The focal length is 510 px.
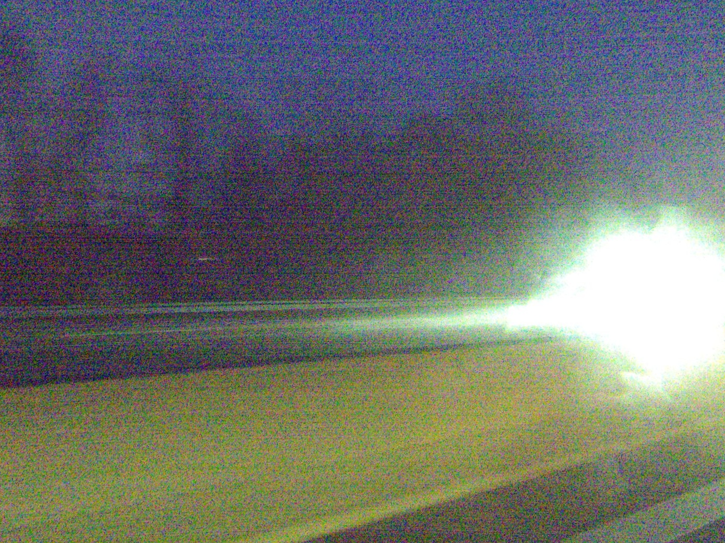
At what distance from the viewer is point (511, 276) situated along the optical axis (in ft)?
172

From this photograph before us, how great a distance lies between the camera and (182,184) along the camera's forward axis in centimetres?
3758

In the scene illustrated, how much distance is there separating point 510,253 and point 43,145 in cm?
4440

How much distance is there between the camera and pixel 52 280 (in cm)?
2838

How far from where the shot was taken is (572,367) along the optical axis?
4.40 metres

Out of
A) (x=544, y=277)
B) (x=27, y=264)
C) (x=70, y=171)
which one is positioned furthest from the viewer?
(x=544, y=277)

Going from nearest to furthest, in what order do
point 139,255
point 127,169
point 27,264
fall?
point 27,264 → point 139,255 → point 127,169

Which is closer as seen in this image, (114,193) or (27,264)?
(27,264)

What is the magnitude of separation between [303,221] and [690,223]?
3866 cm

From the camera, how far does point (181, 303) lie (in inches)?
1105

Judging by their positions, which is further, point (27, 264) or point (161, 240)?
point (161, 240)

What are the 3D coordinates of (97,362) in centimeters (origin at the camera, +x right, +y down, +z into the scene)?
(-585, 193, 1117)

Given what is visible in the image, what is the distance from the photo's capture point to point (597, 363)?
15.0 feet

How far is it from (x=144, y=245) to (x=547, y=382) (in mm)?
33051

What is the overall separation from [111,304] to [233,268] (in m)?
9.93

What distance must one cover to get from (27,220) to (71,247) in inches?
138

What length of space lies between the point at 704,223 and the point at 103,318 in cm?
5268

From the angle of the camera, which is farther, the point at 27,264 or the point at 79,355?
the point at 27,264

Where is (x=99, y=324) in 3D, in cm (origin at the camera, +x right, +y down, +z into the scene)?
(-1349, 262, 2602)

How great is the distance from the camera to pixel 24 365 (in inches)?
426

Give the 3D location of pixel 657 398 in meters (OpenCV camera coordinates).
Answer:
(2.82, 1.17, 4.94)

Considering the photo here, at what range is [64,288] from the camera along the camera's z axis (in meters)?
28.3

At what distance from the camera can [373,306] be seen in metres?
34.9
